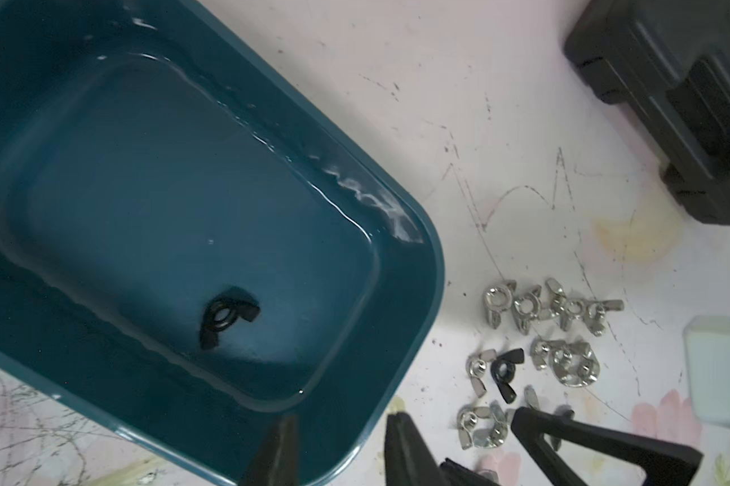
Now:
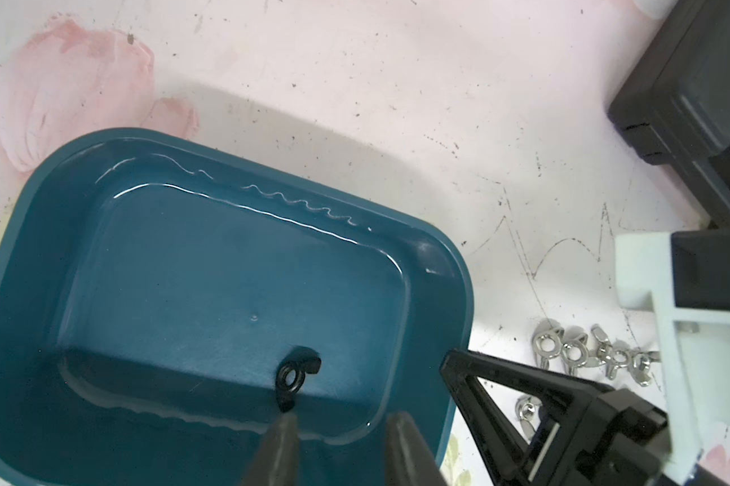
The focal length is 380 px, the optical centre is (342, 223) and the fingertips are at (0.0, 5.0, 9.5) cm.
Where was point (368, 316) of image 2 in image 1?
[322, 282]
